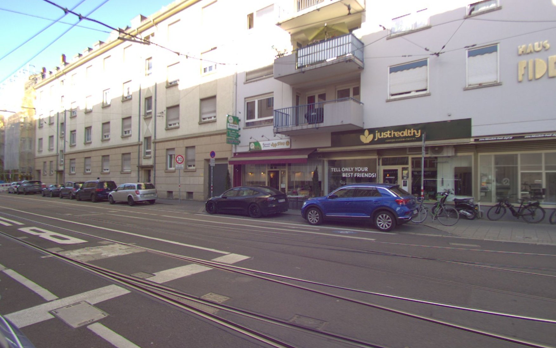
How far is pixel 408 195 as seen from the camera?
1038 cm

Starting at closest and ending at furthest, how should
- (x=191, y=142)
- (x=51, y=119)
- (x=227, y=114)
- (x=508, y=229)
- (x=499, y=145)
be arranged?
(x=508, y=229)
(x=499, y=145)
(x=227, y=114)
(x=191, y=142)
(x=51, y=119)

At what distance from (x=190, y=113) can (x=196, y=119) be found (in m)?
0.79

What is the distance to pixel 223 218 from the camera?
13.7 metres

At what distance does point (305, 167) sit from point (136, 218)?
9.16 meters

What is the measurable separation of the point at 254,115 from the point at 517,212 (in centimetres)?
1347

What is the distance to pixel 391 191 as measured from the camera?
10.5 metres

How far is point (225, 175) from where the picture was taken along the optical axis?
21.2 metres

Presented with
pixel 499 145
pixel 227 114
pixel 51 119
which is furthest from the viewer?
pixel 51 119

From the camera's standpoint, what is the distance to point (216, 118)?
69.5 ft

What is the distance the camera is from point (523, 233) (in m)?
9.75

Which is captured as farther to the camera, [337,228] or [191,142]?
[191,142]

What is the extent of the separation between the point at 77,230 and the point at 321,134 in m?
11.5

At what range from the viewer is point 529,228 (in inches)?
408

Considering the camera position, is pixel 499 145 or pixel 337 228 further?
pixel 499 145

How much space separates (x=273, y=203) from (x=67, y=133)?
34.7 metres

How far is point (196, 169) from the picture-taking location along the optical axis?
22.3 m

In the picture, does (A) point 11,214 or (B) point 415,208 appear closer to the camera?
(B) point 415,208

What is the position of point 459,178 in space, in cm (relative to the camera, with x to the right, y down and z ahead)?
(801, 18, 1437)

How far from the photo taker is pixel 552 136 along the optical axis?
11.2m

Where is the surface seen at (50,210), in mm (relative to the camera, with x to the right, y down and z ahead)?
(-11915, 1873, 16051)

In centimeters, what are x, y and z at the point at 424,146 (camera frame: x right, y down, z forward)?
(661, -118, 1462)

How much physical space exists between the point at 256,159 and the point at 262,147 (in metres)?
1.13
